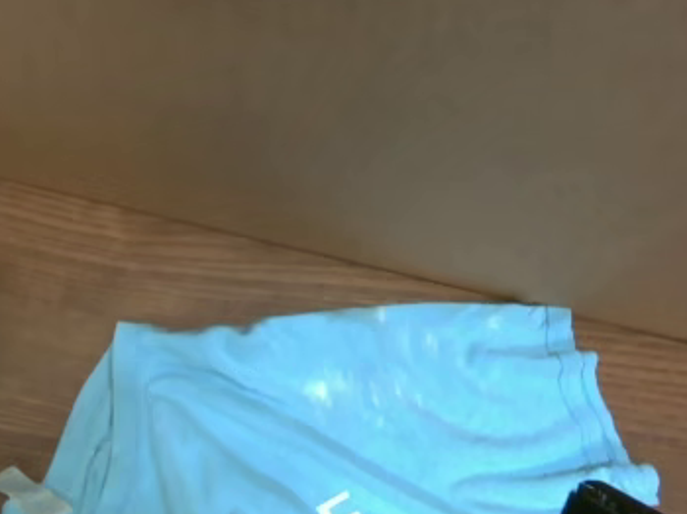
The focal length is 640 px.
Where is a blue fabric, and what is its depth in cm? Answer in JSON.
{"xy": [320, 463], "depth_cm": 40.6}
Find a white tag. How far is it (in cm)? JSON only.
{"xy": [40, 505], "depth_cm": 37.3}
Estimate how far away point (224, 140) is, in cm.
34.1
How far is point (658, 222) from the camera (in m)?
0.324
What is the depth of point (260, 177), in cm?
37.0
